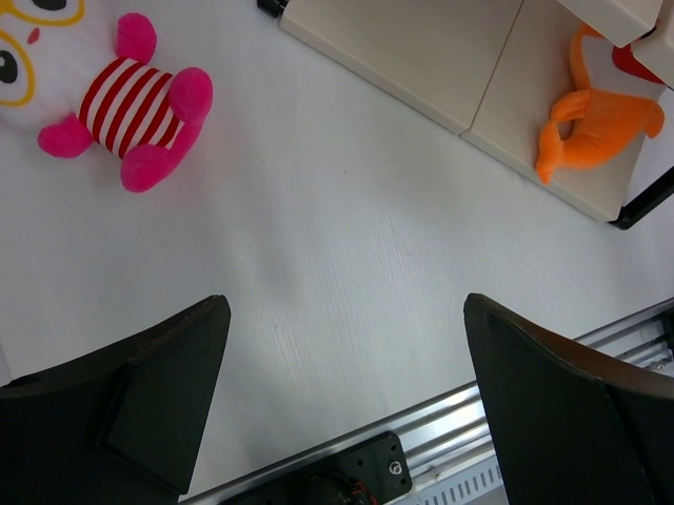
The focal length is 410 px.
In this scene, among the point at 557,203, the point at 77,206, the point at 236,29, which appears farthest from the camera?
the point at 557,203

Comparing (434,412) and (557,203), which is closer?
(434,412)

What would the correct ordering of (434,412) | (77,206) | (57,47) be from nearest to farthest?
(57,47), (77,206), (434,412)

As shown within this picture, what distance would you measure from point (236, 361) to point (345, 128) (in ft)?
0.88

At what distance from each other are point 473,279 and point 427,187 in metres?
0.12

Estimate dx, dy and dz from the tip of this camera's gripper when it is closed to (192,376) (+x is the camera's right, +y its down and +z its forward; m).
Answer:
(-0.043, 0.016, -0.034)

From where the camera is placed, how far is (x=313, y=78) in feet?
1.42

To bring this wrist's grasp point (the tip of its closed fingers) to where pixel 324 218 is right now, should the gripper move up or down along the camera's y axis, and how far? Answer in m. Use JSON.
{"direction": "up", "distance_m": 0.056}

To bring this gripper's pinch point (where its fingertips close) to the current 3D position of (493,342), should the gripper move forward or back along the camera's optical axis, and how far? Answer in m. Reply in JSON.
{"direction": "back", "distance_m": 0.029}

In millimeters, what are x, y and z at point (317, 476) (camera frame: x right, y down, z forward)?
(-26, 231, 423)

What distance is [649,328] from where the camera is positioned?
0.56m

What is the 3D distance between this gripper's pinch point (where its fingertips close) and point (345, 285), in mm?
293

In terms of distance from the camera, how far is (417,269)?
46.4cm

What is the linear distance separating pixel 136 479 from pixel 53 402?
3.5cm

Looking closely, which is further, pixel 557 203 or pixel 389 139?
pixel 557 203

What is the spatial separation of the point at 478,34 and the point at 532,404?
476 millimetres

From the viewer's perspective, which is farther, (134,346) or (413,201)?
(413,201)

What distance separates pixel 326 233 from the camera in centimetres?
43.7

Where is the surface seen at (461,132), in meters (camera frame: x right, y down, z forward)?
(0.135, -0.137, 0.464)

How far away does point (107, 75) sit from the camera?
326mm

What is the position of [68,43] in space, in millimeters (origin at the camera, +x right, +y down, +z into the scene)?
(-209, -160, 311)

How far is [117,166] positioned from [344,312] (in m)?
0.27

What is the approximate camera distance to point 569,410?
7.9 centimetres

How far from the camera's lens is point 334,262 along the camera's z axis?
17.28 inches

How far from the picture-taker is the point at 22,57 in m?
0.30

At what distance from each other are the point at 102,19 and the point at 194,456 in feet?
1.19

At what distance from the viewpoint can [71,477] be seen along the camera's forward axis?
69mm
